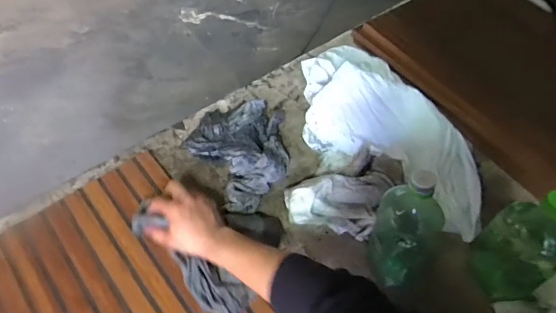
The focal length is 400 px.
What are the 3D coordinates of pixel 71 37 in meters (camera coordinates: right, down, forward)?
(-1.055, -0.608, 2.051)

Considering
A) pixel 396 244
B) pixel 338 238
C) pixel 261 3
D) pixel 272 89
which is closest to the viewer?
pixel 396 244

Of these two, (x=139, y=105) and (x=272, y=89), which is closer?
(x=272, y=89)

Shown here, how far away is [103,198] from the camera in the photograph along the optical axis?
0.635 metres

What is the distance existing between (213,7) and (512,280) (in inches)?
79.74

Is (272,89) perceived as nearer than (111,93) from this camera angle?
Yes

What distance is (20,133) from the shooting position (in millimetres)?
1786

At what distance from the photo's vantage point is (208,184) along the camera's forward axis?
68.0cm

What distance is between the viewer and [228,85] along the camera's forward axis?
80.22 inches

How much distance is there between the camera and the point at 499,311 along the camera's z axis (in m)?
0.563

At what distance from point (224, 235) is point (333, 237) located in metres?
0.184

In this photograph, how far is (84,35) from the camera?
208.6 cm

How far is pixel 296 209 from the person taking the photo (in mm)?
604

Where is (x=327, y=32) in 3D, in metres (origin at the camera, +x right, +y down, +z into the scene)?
(0.265, -0.664, 2.157)

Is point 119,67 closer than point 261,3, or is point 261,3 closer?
point 119,67

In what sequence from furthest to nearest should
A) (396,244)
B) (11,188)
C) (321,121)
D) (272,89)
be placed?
1. (11,188)
2. (272,89)
3. (321,121)
4. (396,244)

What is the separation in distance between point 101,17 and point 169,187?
1.987 m

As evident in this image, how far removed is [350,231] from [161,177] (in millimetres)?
321

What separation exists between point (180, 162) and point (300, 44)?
67.35 inches

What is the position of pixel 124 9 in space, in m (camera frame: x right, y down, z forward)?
(-0.875, -0.833, 2.282)

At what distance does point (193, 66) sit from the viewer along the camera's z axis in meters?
2.027

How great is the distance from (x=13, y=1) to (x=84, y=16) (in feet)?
1.238

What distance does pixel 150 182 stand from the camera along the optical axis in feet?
2.171
